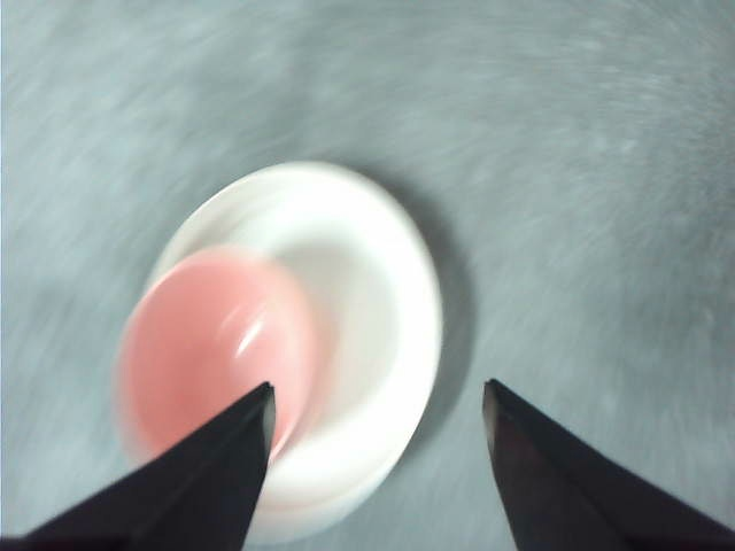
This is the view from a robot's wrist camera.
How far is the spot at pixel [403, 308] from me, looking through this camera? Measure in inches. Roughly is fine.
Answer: roughly 10 in
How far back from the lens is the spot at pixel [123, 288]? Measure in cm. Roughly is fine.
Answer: roughly 38 cm
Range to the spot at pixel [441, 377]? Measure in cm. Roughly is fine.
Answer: roughly 26 cm
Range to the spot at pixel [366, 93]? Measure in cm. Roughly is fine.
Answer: roughly 32 cm
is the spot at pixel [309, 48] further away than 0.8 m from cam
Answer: no
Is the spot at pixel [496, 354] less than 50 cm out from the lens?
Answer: yes
